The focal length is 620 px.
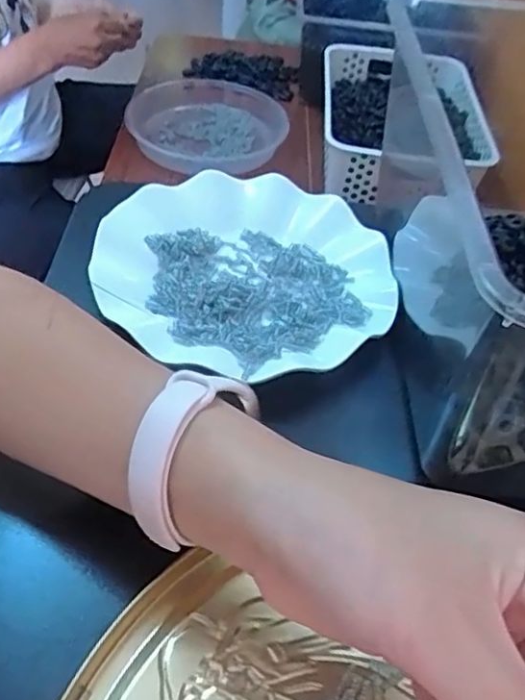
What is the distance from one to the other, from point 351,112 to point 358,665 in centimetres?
76.3

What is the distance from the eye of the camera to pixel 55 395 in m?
0.251

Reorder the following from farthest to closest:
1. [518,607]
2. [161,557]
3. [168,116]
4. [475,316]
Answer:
[168,116] → [475,316] → [161,557] → [518,607]

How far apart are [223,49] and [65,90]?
0.325 meters

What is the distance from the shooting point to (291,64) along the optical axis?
3.587ft

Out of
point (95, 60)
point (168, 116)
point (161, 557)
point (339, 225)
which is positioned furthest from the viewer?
point (168, 116)

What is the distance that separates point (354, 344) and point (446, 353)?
0.170 feet

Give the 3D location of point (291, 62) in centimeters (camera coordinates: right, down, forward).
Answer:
(5.3, -51.7, 109.7)

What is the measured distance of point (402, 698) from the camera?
250mm

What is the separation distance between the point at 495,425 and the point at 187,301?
0.606 feet

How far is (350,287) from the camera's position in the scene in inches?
15.39

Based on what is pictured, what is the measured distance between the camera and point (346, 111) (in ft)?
2.833

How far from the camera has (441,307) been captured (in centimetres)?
37.7

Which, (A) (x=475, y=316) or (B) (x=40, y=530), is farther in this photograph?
(A) (x=475, y=316)

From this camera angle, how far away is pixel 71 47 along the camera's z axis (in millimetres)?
841

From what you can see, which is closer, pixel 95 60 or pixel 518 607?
pixel 518 607

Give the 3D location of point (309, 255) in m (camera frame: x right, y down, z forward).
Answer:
(0.031, -0.064, 0.418)

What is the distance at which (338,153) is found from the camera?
0.748 meters

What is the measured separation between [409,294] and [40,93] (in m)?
0.858

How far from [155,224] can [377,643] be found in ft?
1.009

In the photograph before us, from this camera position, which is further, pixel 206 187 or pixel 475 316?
pixel 206 187

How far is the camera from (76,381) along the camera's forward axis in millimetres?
249

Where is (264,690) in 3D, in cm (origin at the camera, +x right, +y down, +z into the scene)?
(0.1, 13.2, 24.7)
